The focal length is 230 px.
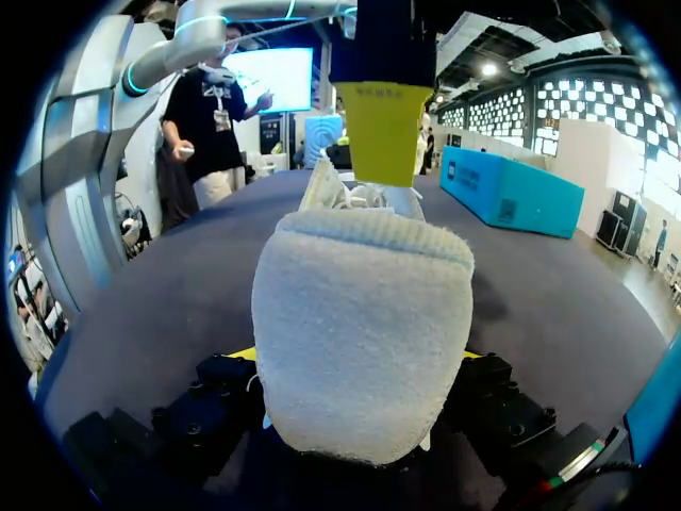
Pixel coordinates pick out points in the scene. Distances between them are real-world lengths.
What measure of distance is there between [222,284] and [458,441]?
248 mm

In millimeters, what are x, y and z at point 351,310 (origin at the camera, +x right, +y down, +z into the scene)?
(-1, 11, 52)

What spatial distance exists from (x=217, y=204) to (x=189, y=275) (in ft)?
1.090

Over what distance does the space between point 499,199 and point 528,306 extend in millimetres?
251

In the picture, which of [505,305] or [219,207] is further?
[219,207]

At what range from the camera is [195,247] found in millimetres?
281

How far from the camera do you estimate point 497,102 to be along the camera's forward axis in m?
4.505

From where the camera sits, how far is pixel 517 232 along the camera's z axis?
369mm

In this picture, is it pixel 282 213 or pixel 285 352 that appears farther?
pixel 282 213

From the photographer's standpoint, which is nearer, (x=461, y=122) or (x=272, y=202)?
(x=272, y=202)

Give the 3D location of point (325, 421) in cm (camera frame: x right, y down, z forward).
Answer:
(-0.8, 4.4, 5.1)

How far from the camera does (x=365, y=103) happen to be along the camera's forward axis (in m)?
0.053

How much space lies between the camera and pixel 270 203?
0.458 meters

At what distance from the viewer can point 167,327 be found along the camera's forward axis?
0.482ft

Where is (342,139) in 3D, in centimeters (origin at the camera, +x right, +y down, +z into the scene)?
(-15.3, -140.0, 230.6)

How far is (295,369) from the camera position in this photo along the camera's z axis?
0.176 feet

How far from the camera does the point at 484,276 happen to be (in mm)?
235

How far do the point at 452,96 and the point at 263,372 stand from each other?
26.995ft

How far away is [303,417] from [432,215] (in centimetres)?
42.0

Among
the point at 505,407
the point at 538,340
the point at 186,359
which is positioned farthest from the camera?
the point at 538,340

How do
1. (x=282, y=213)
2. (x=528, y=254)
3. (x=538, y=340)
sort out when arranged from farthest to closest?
(x=282, y=213)
(x=528, y=254)
(x=538, y=340)

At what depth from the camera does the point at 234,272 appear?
23.1cm

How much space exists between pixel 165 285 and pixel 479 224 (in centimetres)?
52.0
